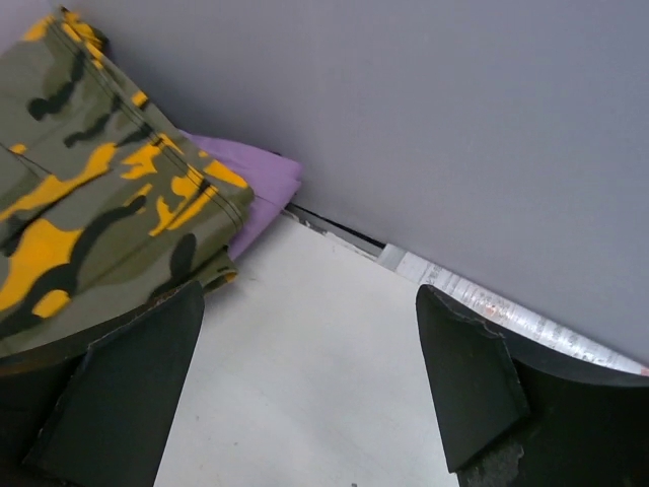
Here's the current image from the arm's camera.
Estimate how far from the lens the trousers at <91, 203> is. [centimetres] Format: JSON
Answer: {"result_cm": 33.8}
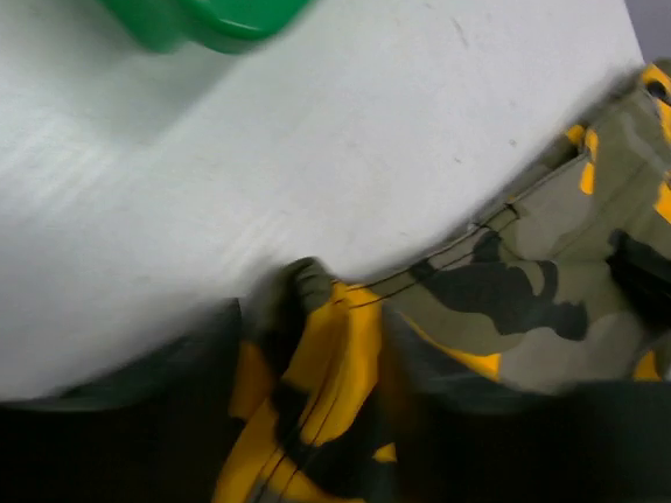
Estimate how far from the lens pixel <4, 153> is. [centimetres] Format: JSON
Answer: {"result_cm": 11.8}
